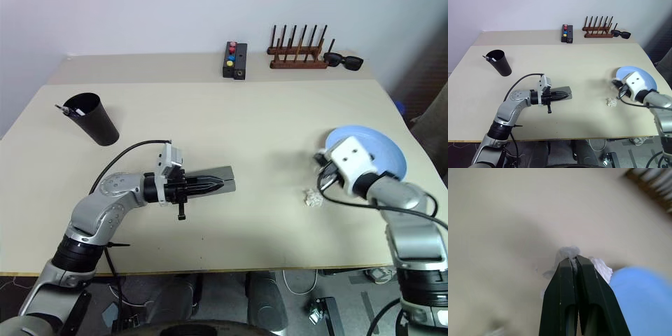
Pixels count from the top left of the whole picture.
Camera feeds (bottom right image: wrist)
Identify the one closer to the camera: the spot at pixel (x=541, y=232) or the spot at pixel (x=586, y=282).
=> spot at pixel (x=586, y=282)
Identify the one closer to the camera: the spot at pixel (x=580, y=285) or the spot at pixel (x=531, y=228).
=> spot at pixel (x=580, y=285)
Identify the one closer to the camera: the spot at pixel (x=569, y=261) or the spot at pixel (x=500, y=330).
=> spot at pixel (x=569, y=261)
So how far away from us is the spot at pixel (x=600, y=276) in this picture? [metres] Number only.
=> 0.072
Determine the distance from the spot at pixel (x=600, y=276) to the spot at pixel (x=580, y=285). [metres] Number only.
=> 0.012
